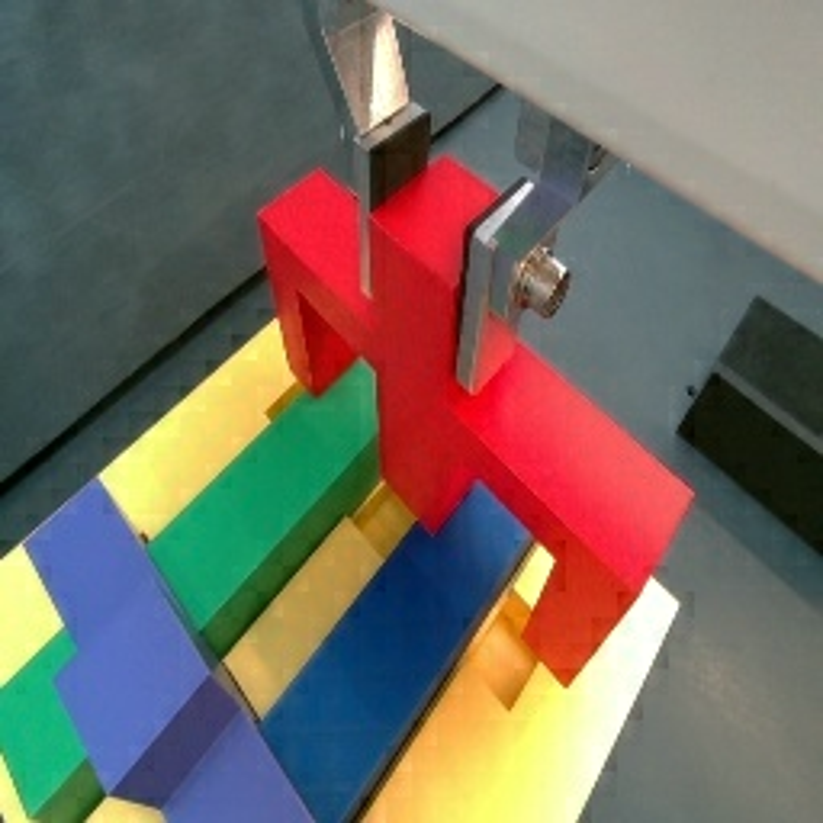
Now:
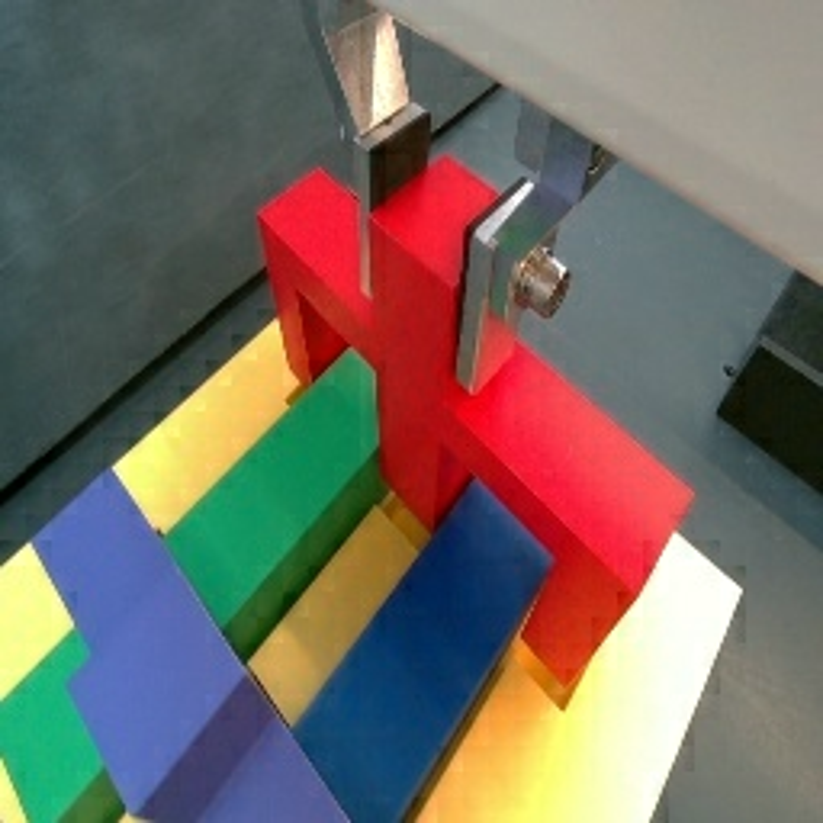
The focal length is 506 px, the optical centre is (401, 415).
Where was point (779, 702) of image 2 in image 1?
[718, 705]
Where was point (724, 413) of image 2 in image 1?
[684, 431]
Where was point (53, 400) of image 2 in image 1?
[46, 402]
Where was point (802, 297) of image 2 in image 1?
[760, 323]
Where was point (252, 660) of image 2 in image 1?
[226, 659]
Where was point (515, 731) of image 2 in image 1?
[466, 728]
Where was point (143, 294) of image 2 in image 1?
[133, 301]
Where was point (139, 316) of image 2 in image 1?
[130, 322]
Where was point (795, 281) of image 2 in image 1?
[756, 307]
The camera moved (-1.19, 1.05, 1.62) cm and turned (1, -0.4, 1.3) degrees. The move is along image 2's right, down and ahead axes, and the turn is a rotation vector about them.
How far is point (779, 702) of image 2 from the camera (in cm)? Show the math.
In image 1: (718, 705)
Lens distortion: small, but non-square pixels can throw off triangulation
Depth by eye ≈ 23.5 cm
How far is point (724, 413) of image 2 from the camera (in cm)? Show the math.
In image 1: (684, 431)
Lens distortion: small
Without the rotation = (684, 431) rotated by (-1, 0.4, -1.3) degrees = (689, 433)
Parallax in x = 689 − 724 = -35 px
Pixels from centre = 689 − 401 = 288 px
Depth = (focal length × move right − pixels from centre × move ahead) / parallax = (506 × (-1.19) − 288 × 1.62) / (-35) = (-602.14 − 466.56) / (-35) = -1068.7 / (-35) = 30.5 cm
